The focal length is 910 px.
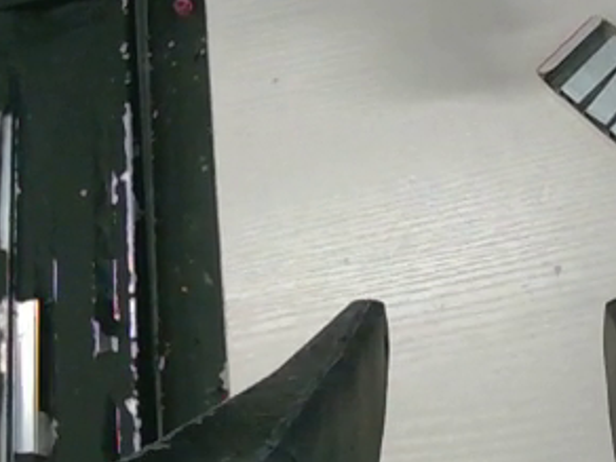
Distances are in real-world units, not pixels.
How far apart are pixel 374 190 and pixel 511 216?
65 millimetres

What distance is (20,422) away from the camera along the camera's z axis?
0.44 meters

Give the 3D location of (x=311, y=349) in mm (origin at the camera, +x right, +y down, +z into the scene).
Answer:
(1, 16, 125)

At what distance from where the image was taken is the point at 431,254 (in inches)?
15.89

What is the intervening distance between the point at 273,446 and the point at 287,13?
1.299ft

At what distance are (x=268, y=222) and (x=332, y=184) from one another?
3.4cm

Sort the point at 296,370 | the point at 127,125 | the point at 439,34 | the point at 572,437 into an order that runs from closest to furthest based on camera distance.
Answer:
the point at 296,370 → the point at 572,437 → the point at 439,34 → the point at 127,125

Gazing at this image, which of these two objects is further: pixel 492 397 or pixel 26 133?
pixel 26 133

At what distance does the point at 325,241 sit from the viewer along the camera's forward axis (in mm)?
423

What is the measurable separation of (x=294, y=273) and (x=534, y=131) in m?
0.13

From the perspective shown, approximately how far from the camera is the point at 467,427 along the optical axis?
37.8 centimetres

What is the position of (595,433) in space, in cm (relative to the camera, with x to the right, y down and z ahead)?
(11.7, 8.3, 35.9)

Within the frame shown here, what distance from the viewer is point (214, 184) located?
0.45m

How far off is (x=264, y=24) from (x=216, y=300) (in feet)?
0.46

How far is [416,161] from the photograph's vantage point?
1.373 ft

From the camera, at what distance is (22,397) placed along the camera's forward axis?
17.55 inches

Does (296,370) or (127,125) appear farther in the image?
(127,125)

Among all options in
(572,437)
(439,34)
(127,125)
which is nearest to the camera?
(572,437)

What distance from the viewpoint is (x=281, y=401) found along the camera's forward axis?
10.2 cm

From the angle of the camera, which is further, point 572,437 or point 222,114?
point 222,114

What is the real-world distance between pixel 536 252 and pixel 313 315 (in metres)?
0.10

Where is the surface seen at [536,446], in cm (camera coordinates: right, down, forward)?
(9.4, 8.9, 36.6)

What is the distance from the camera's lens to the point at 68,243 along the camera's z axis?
0.46 meters
